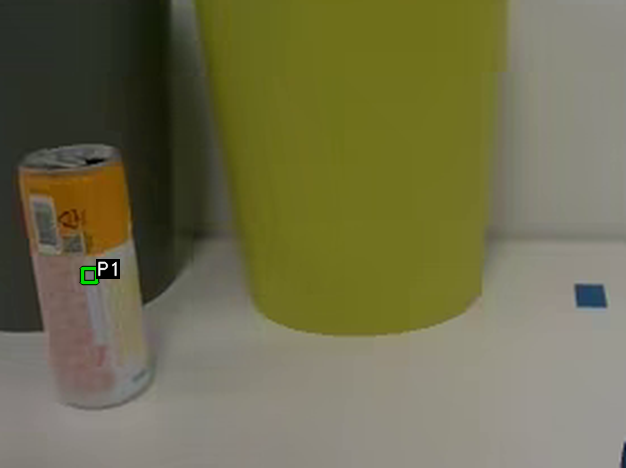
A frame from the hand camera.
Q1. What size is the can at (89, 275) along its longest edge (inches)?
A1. ~5.5 inches

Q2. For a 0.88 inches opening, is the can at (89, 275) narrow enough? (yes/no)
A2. no

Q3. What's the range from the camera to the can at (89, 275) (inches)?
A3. ~17.6 inches

